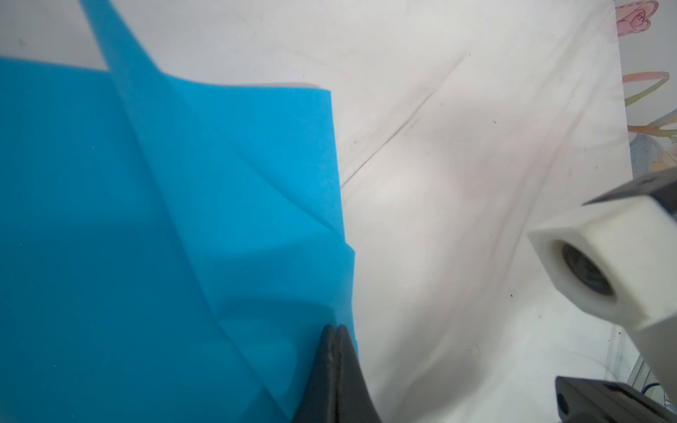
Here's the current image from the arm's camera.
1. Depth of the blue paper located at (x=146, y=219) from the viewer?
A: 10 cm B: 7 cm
B
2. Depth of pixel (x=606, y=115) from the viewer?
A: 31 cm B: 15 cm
A
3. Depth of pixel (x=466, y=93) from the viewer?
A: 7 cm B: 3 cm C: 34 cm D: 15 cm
D
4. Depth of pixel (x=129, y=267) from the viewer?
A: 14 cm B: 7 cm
B
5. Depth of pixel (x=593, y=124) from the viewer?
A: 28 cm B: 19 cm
A
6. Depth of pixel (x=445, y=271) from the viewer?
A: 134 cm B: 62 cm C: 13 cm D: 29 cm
C
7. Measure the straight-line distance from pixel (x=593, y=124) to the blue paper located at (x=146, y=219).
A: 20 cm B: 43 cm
B
